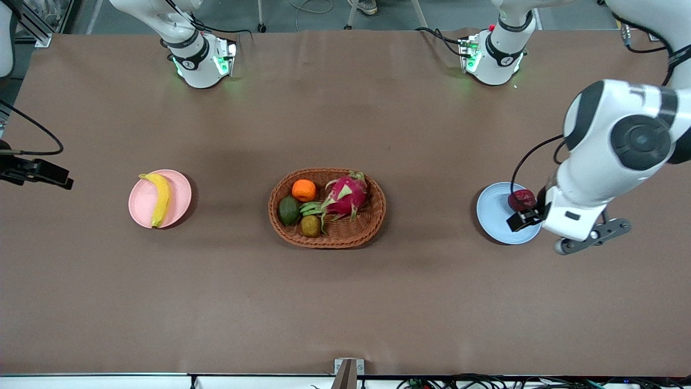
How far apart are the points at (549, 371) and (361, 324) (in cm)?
51.3
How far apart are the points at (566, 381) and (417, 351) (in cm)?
39.2
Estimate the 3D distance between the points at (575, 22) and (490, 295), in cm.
235.6
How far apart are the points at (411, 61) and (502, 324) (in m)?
0.937
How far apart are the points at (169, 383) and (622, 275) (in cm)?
131.0
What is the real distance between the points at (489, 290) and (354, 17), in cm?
205.2
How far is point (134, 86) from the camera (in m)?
1.307
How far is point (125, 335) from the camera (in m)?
1.000
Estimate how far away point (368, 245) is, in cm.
107.9
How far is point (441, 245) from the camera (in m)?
1.074
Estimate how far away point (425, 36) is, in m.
1.364
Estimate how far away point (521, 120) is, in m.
1.228
